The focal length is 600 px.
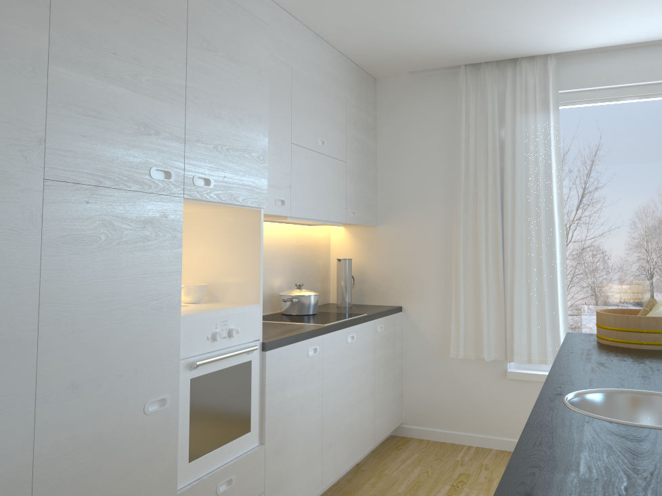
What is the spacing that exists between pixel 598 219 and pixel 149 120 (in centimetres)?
319

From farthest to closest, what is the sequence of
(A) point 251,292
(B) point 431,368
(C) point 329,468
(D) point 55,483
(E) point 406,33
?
(B) point 431,368, (E) point 406,33, (C) point 329,468, (A) point 251,292, (D) point 55,483

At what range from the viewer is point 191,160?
2200mm

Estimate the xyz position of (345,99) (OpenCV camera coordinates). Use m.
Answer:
(0.10, -1.02, 4.06)

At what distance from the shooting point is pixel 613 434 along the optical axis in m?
1.38

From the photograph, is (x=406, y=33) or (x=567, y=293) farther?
(x=567, y=293)

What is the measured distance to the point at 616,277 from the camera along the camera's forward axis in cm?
402

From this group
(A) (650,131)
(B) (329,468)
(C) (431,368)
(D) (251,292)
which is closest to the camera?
(D) (251,292)

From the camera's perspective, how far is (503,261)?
4.18 m

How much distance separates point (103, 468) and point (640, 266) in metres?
3.49

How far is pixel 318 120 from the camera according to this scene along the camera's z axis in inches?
144

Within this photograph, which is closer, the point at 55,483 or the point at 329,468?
the point at 55,483

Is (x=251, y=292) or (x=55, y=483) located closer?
(x=55, y=483)

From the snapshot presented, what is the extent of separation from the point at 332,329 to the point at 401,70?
82.7 inches

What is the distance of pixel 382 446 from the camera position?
14.1 feet

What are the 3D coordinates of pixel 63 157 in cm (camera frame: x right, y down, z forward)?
(-76, -26, 167)

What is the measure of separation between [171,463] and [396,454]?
2.32m

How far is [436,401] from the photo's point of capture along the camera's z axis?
4421mm

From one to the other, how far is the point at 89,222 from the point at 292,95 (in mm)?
1845

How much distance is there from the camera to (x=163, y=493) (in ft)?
6.85

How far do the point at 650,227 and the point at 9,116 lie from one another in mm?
3796

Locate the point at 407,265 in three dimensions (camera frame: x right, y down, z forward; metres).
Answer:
(0.57, 0.13, 4.52)

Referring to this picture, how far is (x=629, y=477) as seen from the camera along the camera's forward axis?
1.12 meters
